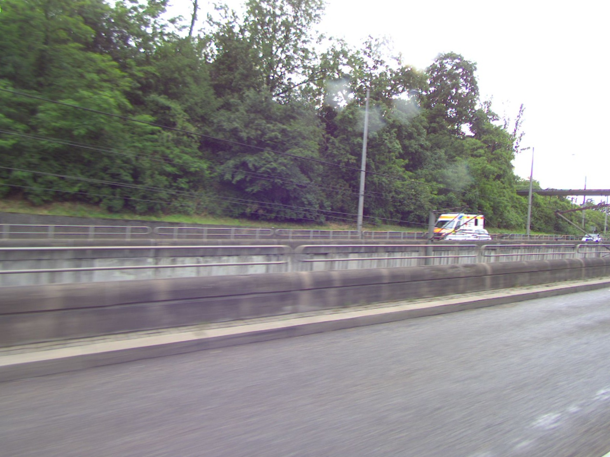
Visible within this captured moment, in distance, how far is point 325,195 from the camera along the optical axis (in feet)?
104

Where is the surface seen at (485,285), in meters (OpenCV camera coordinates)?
(4.15, 1.26, 9.14)

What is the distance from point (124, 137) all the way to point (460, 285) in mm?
19200

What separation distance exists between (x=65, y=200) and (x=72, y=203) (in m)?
0.36

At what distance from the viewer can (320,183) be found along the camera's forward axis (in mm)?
36161

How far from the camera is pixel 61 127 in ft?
63.6

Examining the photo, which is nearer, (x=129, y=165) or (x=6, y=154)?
(x=6, y=154)

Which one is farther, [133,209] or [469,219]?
[469,219]

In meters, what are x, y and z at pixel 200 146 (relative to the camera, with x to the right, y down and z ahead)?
(-8.15, -6.11, 29.33)

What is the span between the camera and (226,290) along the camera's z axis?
5280 mm

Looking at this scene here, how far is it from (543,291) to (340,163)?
22887 mm

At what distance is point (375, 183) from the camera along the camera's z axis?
3308 cm

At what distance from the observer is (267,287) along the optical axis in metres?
5.64

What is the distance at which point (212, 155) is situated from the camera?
28.9m

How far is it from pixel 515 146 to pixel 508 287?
2938 inches

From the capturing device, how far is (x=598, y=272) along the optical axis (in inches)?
526

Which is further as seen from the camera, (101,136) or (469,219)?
(469,219)

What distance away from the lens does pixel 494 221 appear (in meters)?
51.5

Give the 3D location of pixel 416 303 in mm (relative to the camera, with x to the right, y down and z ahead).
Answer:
(1972, 1298, 6983)

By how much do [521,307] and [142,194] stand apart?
2051 cm

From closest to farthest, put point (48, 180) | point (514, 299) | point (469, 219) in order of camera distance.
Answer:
point (514, 299), point (48, 180), point (469, 219)

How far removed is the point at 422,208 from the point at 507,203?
2833 cm

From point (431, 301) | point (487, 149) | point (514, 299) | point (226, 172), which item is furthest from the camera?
point (487, 149)
